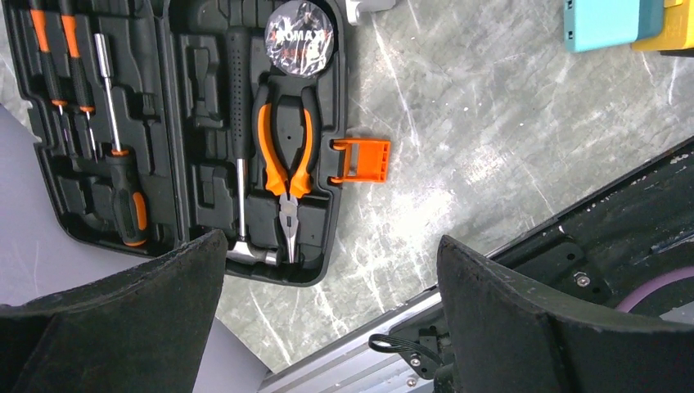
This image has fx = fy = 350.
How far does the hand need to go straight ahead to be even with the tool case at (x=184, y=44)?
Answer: 18.9 centimeters
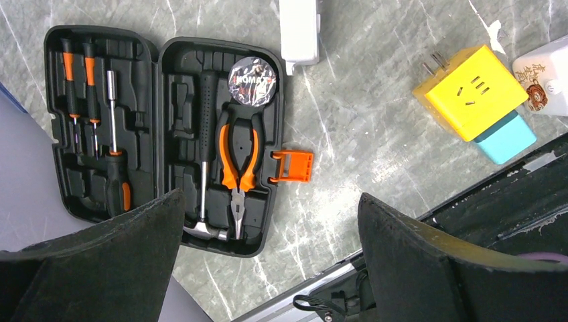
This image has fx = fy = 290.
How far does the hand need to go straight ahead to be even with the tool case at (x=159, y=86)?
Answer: 18.9 centimeters
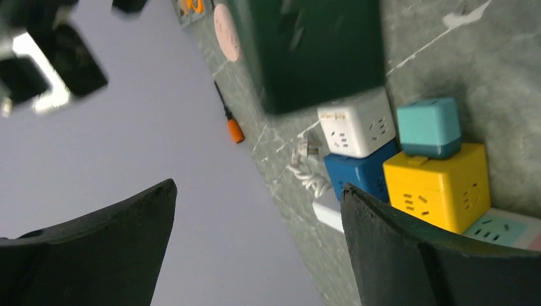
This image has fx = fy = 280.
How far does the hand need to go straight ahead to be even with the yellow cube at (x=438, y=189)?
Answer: 3.3 centimeters
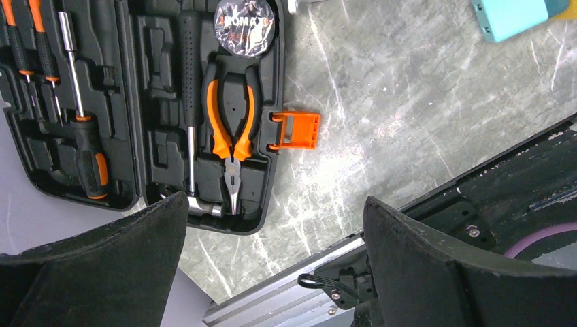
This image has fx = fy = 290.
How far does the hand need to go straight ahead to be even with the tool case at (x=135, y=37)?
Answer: 17.2 centimeters
